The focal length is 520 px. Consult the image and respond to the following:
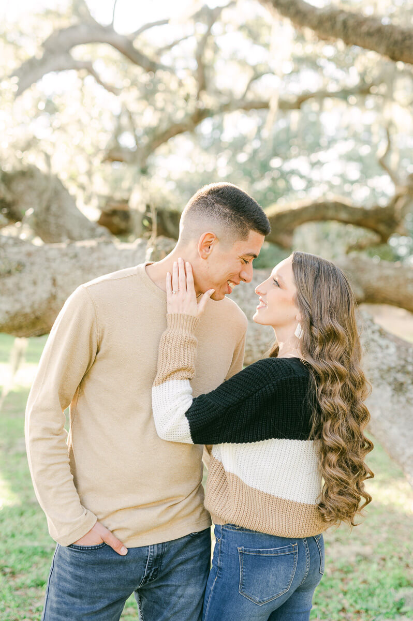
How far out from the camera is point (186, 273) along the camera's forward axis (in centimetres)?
213

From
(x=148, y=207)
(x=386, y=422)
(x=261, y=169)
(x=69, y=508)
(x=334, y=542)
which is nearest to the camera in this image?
(x=69, y=508)

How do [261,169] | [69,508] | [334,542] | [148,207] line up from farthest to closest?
[261,169]
[148,207]
[334,542]
[69,508]

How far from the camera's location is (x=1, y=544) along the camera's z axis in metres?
4.47

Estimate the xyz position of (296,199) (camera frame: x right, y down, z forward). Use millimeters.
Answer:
(2988, -3695, 17156)

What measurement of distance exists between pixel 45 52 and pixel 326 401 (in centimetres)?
760

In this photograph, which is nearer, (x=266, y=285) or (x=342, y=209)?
(x=266, y=285)

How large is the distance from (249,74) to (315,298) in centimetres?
839

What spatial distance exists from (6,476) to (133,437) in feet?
16.7

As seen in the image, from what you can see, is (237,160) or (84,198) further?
(237,160)

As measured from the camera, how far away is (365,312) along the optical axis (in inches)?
167

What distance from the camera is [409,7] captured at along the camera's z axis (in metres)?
5.90

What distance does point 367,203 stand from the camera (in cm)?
2130

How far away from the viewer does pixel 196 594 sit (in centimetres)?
203

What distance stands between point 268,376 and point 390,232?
7.12 meters

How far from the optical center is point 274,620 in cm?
207

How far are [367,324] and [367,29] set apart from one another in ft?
10.4

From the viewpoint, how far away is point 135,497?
6.42ft

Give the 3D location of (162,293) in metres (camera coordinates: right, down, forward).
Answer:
(-0.18, -0.07, 2.12)

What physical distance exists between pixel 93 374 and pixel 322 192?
17.7m

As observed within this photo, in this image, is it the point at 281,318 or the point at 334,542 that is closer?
the point at 281,318

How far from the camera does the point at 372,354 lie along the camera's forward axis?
152 inches

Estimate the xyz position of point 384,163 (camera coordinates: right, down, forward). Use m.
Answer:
(3.12, -2.57, 9.01)
